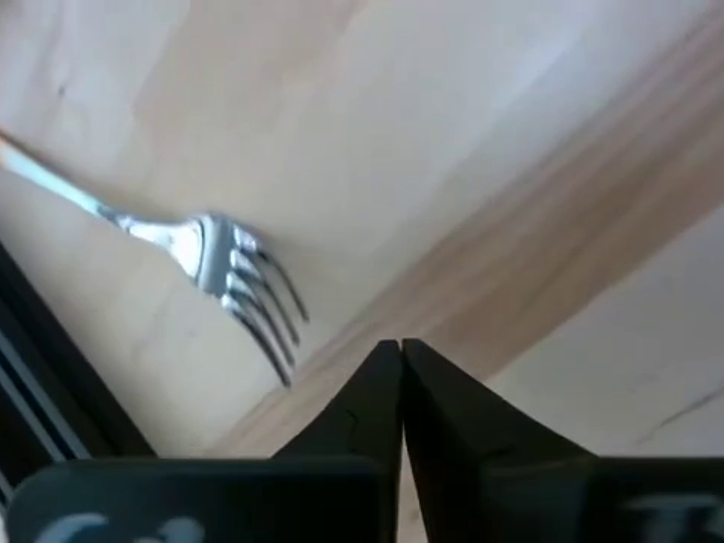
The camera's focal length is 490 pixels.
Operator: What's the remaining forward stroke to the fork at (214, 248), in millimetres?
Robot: 47 millimetres more.
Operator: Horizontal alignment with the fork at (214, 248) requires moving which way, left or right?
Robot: My answer: left.
